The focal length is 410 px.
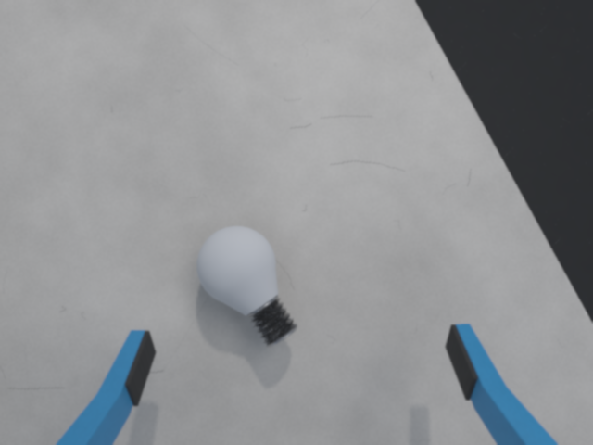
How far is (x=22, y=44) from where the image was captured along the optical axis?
170 mm

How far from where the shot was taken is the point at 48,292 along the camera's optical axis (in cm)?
16.0

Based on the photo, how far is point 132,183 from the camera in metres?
0.165

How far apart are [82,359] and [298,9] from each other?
16.8 centimetres

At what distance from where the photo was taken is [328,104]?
0.172m

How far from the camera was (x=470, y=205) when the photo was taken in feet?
0.558

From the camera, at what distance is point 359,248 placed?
166 millimetres

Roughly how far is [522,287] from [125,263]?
0.526ft

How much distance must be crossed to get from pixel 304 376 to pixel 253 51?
0.135 meters

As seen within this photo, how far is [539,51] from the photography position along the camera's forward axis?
3.924 feet

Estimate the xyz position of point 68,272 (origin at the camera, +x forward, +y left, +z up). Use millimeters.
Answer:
(161, 90, -19)

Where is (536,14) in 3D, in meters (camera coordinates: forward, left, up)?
(1.208, -0.710, 0.615)

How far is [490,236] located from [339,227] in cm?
6.3

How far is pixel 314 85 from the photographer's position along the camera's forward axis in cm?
17.3
